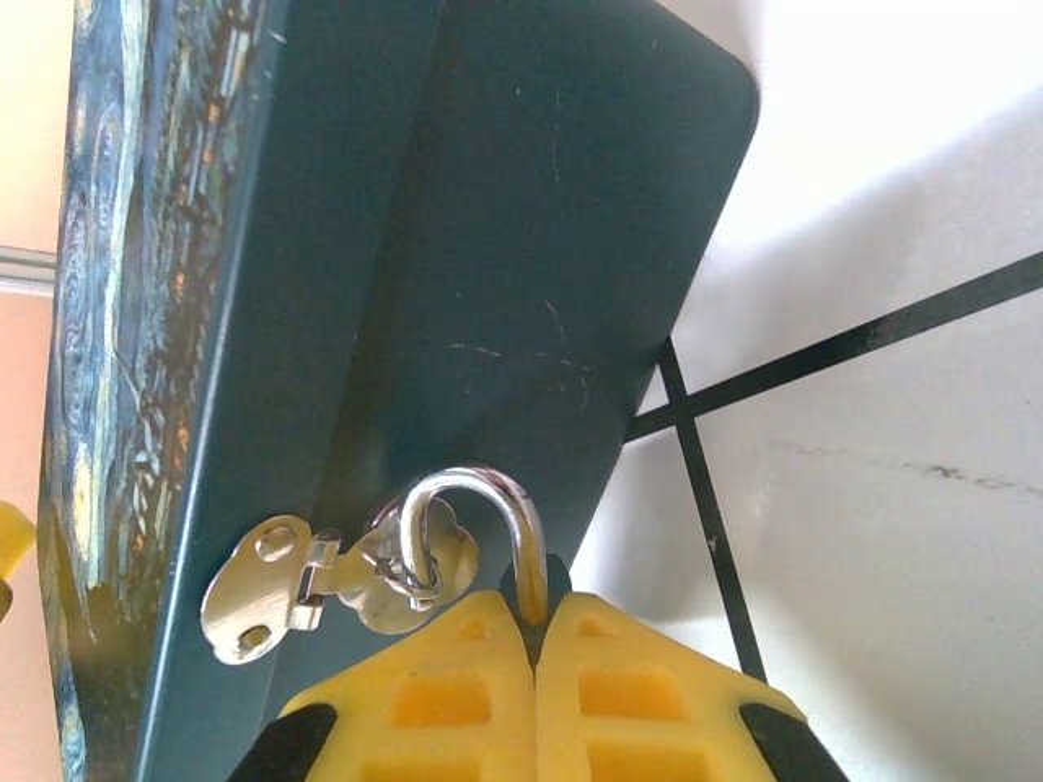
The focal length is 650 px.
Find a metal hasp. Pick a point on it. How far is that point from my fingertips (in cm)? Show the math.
Where the fingertips would meet: at (535, 635), depth ≈ 9.3 cm
Metal hasp: at (411, 566), depth ≈ 9.3 cm
Forward = object depth - fingertip depth = 9.3 - 9.3 = 0.0 cm
Right of the fingertips ≈ -1.8 cm
Down from the fingertips ≈ -1.0 cm
Distance = √(forward² + right² + down²) = √(0.0² + (-1.8)² + (-1.0)²) = 2.1 cm
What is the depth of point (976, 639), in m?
0.08
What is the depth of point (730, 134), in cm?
9.9
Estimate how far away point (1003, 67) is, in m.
0.08
